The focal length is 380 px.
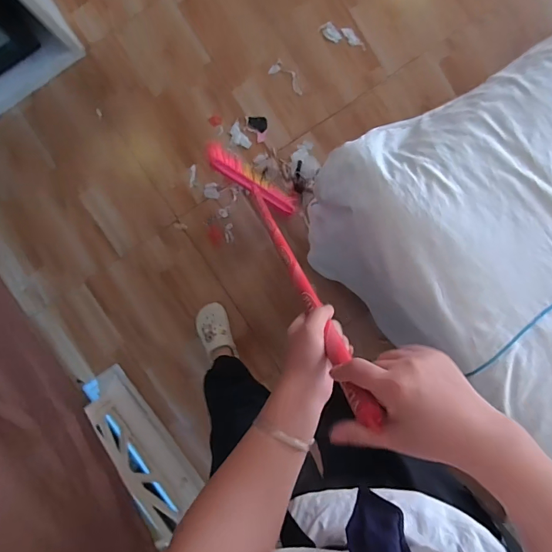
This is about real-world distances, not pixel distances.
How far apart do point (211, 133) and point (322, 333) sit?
991 mm

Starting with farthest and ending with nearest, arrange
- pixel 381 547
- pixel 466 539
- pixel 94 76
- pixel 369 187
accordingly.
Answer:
pixel 94 76 > pixel 369 187 > pixel 466 539 > pixel 381 547

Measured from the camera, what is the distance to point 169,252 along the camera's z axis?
4.112 feet

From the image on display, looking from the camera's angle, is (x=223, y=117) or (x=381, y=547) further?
(x=223, y=117)

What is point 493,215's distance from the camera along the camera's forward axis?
0.720 m

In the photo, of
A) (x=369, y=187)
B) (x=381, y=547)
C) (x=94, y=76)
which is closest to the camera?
(x=381, y=547)

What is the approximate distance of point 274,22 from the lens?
121.3cm

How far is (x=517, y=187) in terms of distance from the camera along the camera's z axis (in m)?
0.714

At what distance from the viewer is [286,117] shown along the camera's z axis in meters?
1.218

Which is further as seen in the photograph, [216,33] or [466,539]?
[216,33]

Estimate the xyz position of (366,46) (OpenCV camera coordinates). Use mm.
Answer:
(284, -724, 1204)

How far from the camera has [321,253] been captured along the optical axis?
97.6 centimetres

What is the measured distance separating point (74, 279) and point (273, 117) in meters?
0.824

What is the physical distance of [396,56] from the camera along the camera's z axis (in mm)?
1210

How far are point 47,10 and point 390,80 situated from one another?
984 millimetres

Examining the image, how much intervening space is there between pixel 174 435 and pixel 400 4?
156.7 centimetres

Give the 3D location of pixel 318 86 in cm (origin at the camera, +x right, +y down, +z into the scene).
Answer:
(13.5, -60.3, 121.4)

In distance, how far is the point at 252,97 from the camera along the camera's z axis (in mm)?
1211

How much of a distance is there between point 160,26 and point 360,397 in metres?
1.260

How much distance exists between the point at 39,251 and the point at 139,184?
385mm

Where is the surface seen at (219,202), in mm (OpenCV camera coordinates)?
(-181, -238, 1235)

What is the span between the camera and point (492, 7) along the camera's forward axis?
3.871 ft
